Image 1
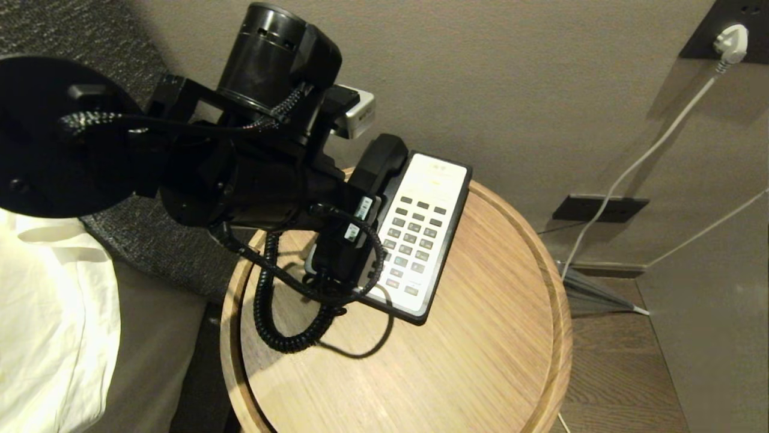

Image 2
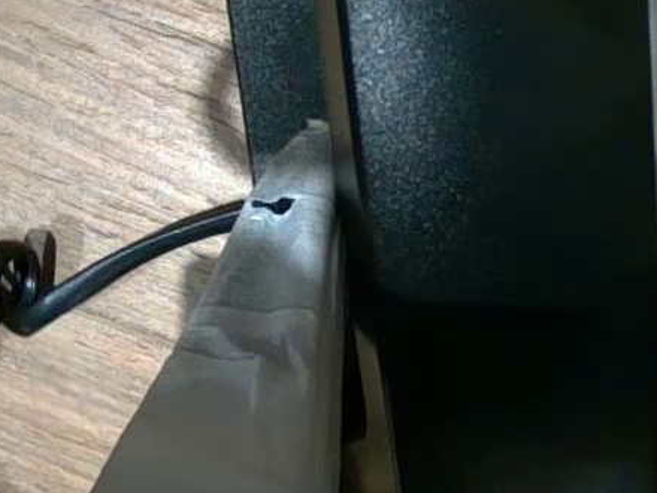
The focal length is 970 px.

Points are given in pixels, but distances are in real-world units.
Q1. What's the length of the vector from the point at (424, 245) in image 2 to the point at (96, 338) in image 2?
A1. 12.2 centimetres

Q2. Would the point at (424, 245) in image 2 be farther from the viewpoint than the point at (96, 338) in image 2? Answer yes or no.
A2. No

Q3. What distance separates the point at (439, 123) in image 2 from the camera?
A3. 8.9 centimetres

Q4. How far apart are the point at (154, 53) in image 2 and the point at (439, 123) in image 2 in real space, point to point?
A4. 11.5 centimetres

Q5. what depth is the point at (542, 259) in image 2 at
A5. 9.0 centimetres

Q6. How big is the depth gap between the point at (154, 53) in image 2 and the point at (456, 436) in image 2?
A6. 9.9 centimetres

